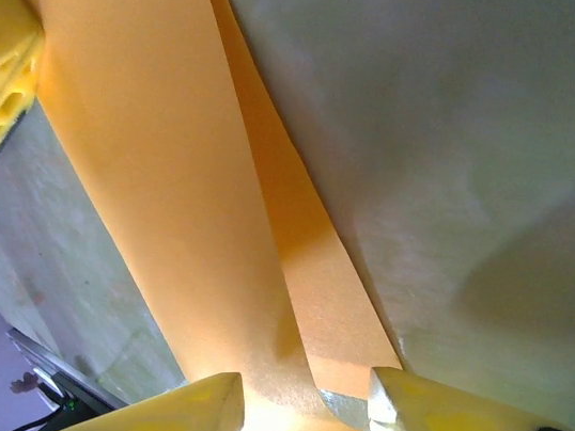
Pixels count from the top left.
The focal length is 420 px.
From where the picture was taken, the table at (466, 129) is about 2.3 inches away.
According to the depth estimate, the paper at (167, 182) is 4.6 inches from the camera.
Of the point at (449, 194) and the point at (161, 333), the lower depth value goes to the point at (449, 194).
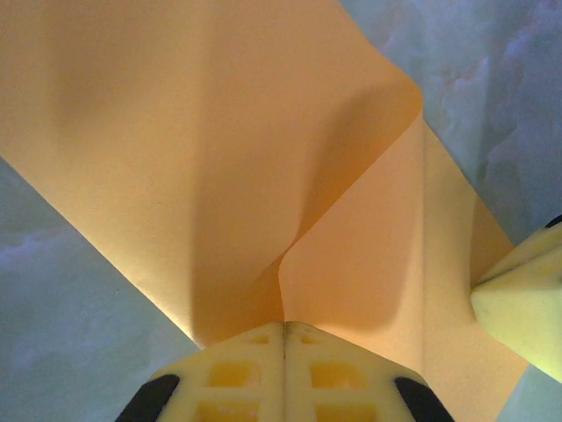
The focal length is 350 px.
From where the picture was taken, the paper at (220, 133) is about 3.7 inches away.
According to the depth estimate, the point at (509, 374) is 4.9 inches from the camera.
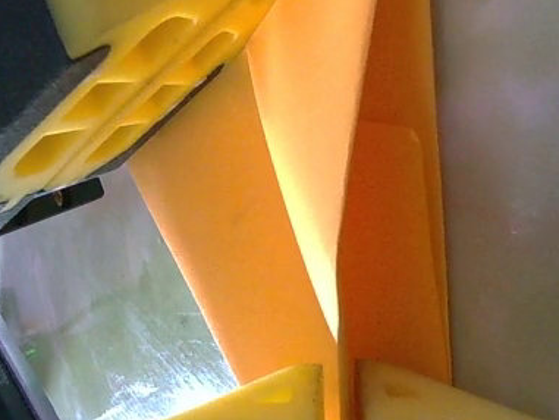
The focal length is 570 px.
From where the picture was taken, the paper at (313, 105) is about 3.5 inches away.
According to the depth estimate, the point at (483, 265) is 2.9 inches from the camera.
